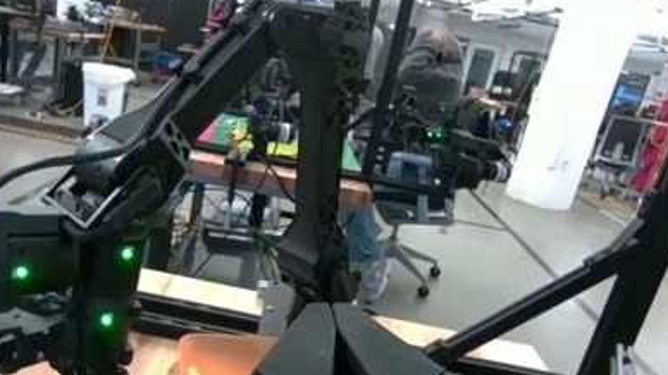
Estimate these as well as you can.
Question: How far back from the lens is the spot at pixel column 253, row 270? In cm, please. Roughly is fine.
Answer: Approximately 275 centimetres.

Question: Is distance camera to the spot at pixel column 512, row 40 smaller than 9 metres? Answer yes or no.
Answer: Yes

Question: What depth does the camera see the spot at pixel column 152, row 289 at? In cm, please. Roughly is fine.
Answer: About 77 centimetres.

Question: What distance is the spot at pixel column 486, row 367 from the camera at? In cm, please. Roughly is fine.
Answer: I'd estimate 74 centimetres.

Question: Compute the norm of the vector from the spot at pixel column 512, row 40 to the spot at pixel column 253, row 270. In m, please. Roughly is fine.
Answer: I get 3.62 metres.

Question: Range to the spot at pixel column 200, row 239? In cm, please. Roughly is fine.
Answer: About 282 centimetres from the camera.

